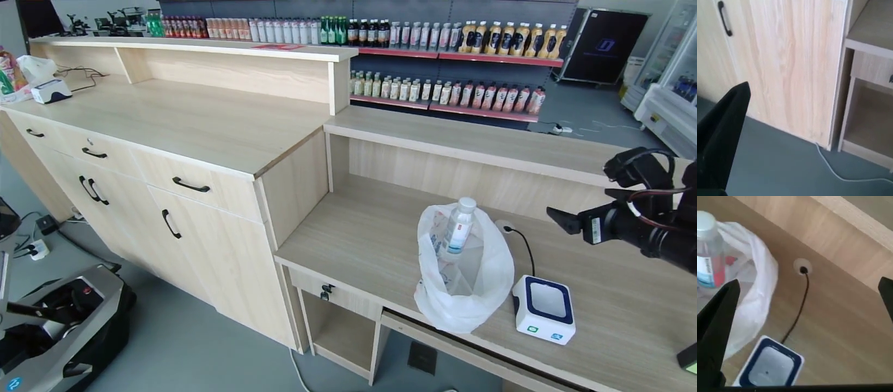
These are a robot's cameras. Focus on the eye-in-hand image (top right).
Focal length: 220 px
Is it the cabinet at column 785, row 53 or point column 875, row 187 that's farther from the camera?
point column 875, row 187
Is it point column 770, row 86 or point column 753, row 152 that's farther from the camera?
point column 753, row 152
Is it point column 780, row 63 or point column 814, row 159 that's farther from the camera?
point column 814, row 159
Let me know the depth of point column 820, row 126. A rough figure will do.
89 cm
